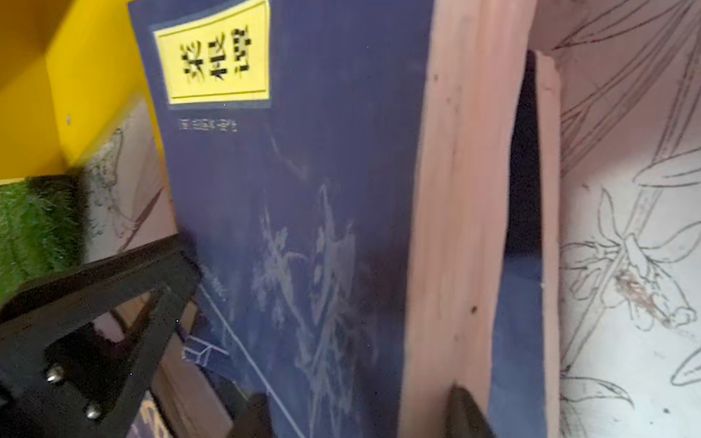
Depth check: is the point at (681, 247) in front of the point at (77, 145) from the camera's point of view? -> Yes
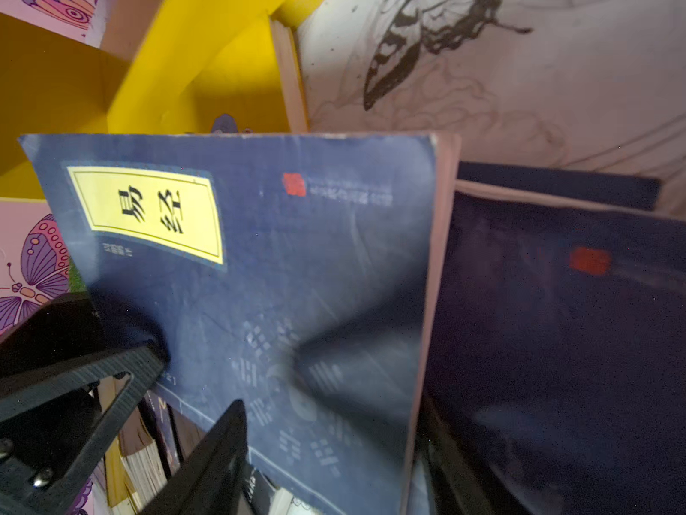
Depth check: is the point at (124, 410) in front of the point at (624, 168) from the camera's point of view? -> No
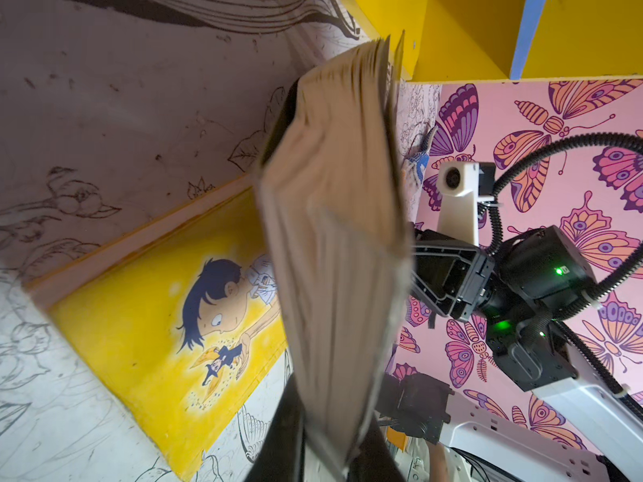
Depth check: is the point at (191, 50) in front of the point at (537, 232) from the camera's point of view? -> Yes
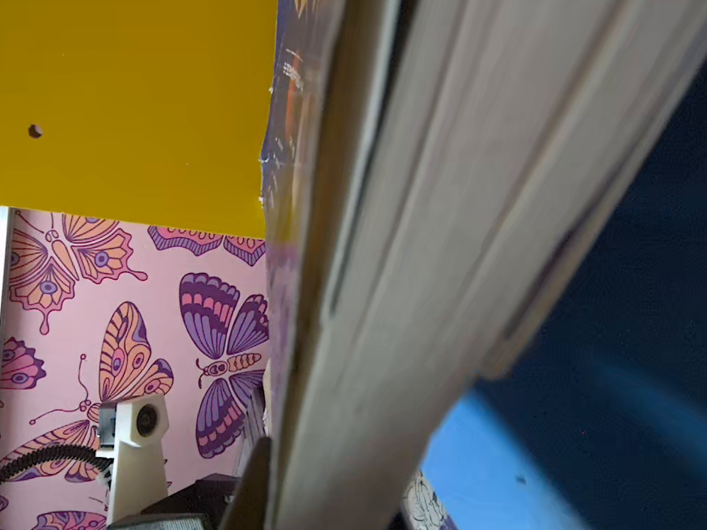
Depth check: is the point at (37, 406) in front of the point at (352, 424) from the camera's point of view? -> No
